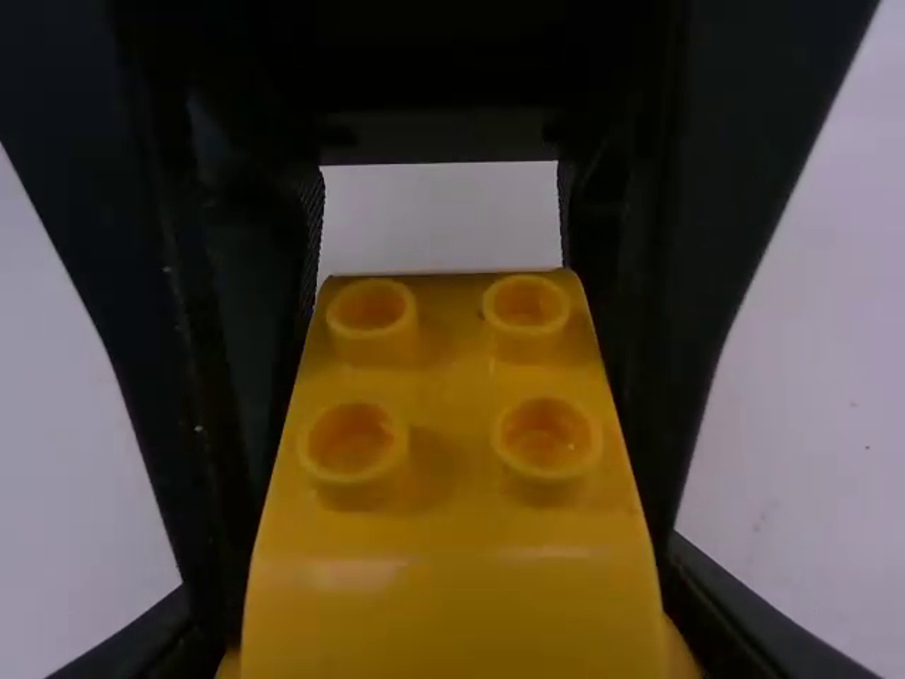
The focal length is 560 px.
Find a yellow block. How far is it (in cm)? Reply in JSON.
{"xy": [454, 534], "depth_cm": 5.0}
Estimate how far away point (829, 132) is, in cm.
22.2
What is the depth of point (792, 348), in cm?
14.1
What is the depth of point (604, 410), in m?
0.060
